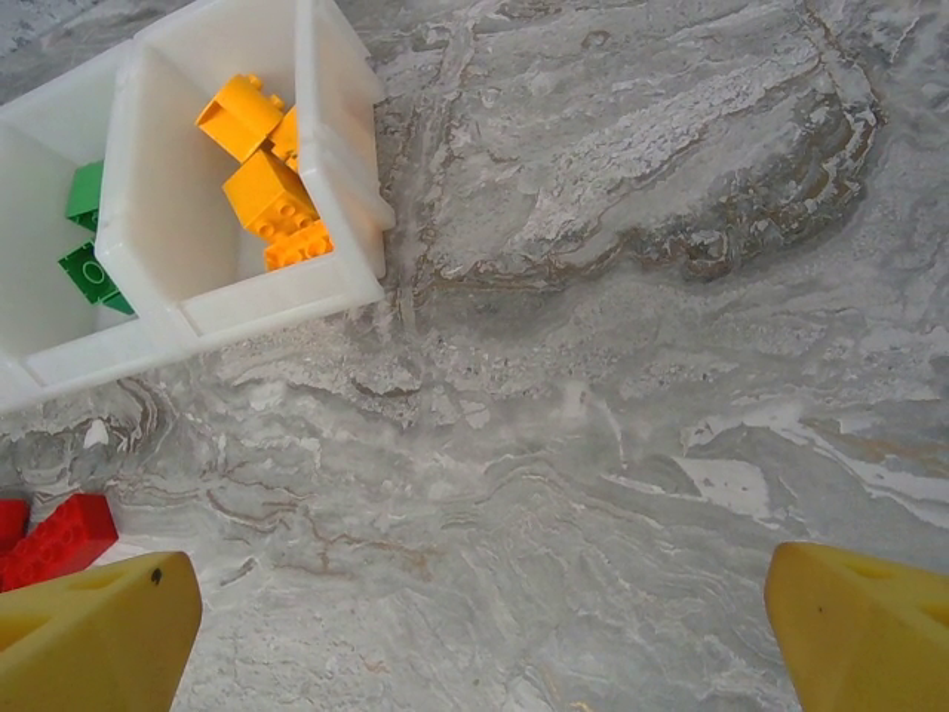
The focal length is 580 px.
Q1. my fingertips and the orange lego @ [239, 117], less than 140 mm apart?
A1. No

Q2. Does the green brick @ [86, 181] lie on the left-hand or right-hand side of the gripper?
A2. Left

Q3. Determine, in the wrist camera frame, whether the TCP must shift up or down to point straight at the green brick @ [86, 181].
A3. Up

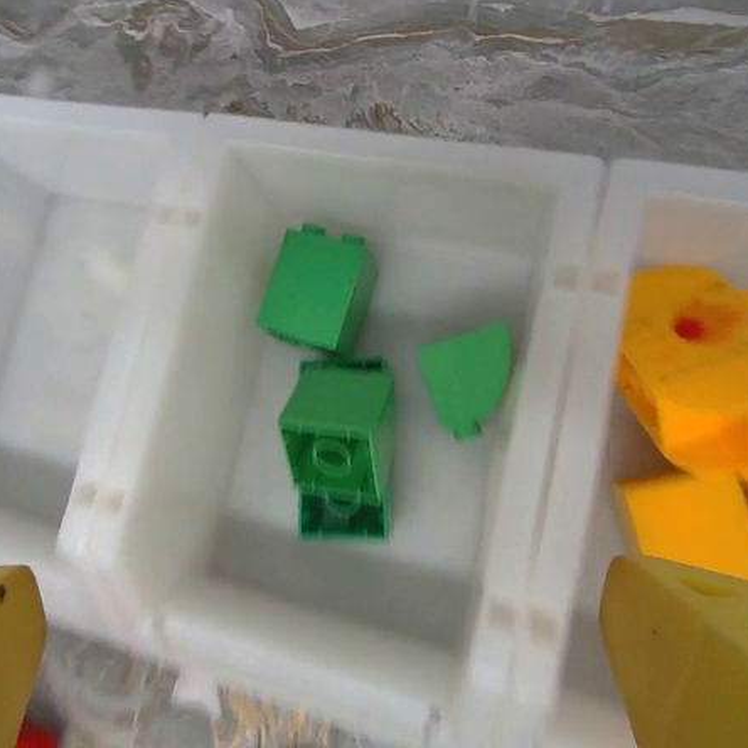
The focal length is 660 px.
Q4. my fingertips and the square green brick @ [315, 305], less than 110 mm apart?
A4. No

Q5. Does the orange lego @ [708, 373] lie on the left-hand or right-hand side of the gripper?
A5. Right

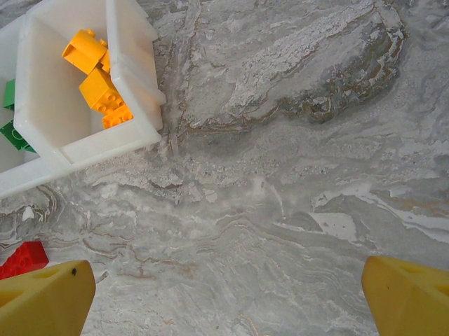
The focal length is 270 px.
Q6. my fingertips and the green brick @ [7, 99], less than 300 mm apart?
A6. No

Q7. Does the orange lego @ [100, 94] lie on the left-hand or right-hand side of the gripper?
A7. Left

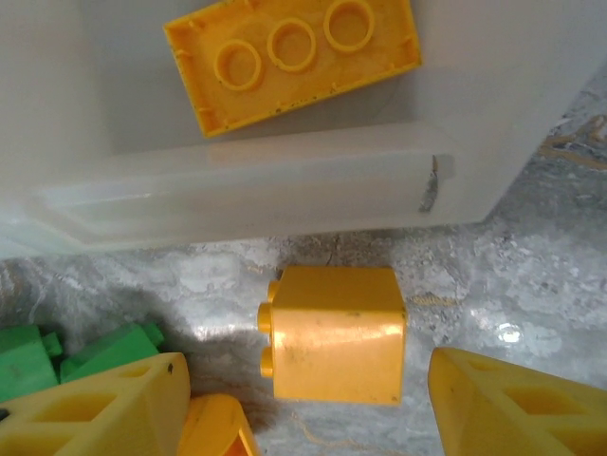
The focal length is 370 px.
Q8. my fingertips and the orange lego @ [256, 59], less than 39 mm apart?
A8. No

